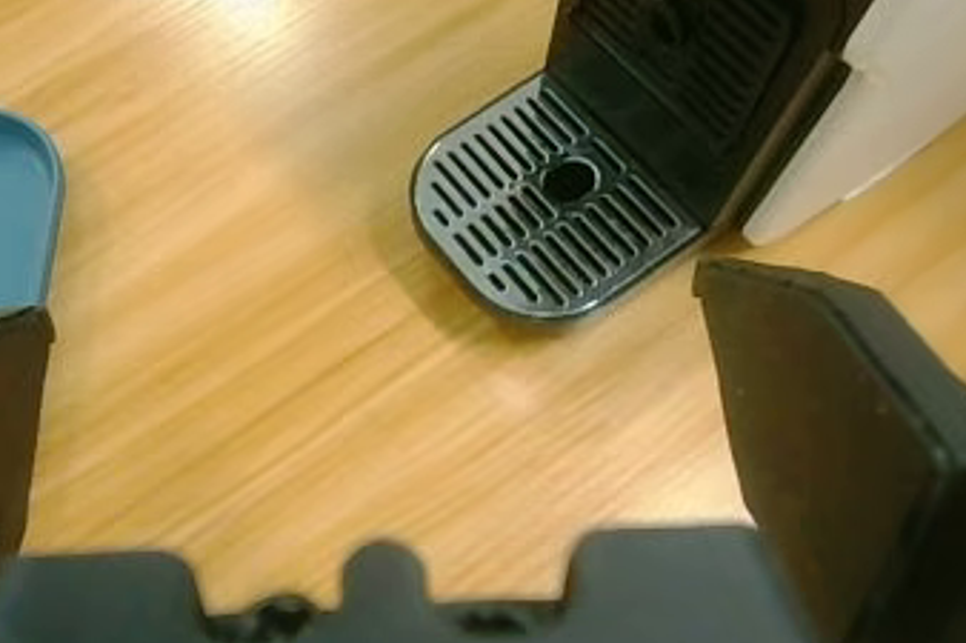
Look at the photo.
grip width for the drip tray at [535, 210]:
8.1 cm.
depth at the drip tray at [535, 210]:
28.6 cm.
